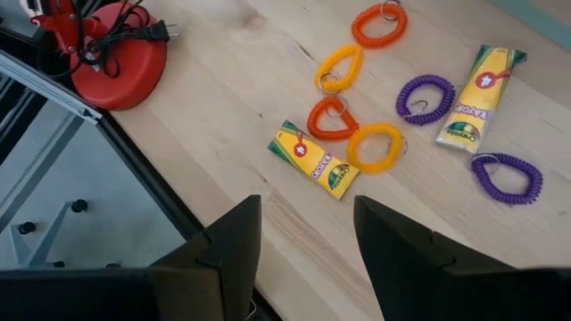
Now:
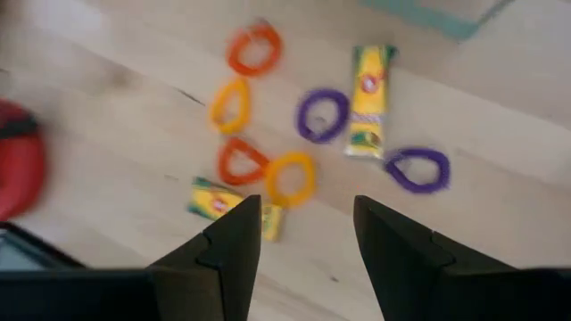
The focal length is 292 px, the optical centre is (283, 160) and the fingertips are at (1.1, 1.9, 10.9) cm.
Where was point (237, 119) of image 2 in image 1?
[341, 81]
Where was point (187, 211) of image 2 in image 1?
[267, 148]
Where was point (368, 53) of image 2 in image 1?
[494, 53]
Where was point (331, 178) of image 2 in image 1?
[412, 159]
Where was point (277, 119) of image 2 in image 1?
[379, 91]
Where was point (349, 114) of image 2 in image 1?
[452, 105]
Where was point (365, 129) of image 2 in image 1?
[466, 120]
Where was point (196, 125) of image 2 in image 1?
[301, 76]
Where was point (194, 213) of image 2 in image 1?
[271, 151]
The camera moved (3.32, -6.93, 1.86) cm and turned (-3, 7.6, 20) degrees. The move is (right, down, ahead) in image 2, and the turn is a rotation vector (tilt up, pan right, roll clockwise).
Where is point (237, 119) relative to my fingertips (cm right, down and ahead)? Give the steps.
In image 1: (341, 81)
Lens distortion: small
With the camera's turn undone = (341, 81) rotated by (3, -7.6, -20) degrees = (270, 57)
Disparity in y = 57 - 119 = -62 px
Pixels from centre = 57 - 160 = -103 px
Depth = (focal length × move down - pixels from centre × move ahead) / disparity = (292 × (-6.93) - (-103) × 1.86) / (-62) = (-2023.56 - (-191.58)) / (-62) = -1831.98 / (-62) = 29.5 cm
Right of the camera = (x - centre x) × depth / focal length = (237 - 283) × 29.5 / 292 = -4.6 cm
Down from the camera = (y - centre y) × depth / focal length = (119 - 160) × 29.5 / 292 = -4.1 cm
From the fingertips = (right, down, depth) - fingertips = (-4.6, -4.1, 29.5) - (1.1, 1.9, 10.9) = (-5.7, -6.0, 18.6) cm
Between the fingers? no
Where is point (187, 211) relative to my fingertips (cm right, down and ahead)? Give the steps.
In image 1: (267, 148)
Lens distortion: small
With the camera's turn undone = (267, 148) rotated by (3, -7.6, -20) degrees = (222, 146)
Disparity in y = 146 - 211 = -65 px
Pixels from centre = 146 - 160 = -14 px
Depth = (focal length × move down - pixels from centre × move ahead) / disparity = (292 × (-6.93) - (-14) × 1.86) / (-65) = (-2023.56 - (-26.04)) / (-65) = -1997.52 / (-65) = 30.7 cm
Right of the camera = (x - centre x) × depth / focal length = (187 - 283) × 30.7 / 292 = -10.1 cm
Down from the camera = (y - centre y) × depth / focal length = (211 - 160) × 30.7 / 292 = 5.4 cm
From the fingertips = (right, down, depth) - fingertips = (-10.1, 5.4, 30.7) - (1.1, 1.9, 10.9) = (-11.2, 3.5, 19.8) cm
Between the fingers? no
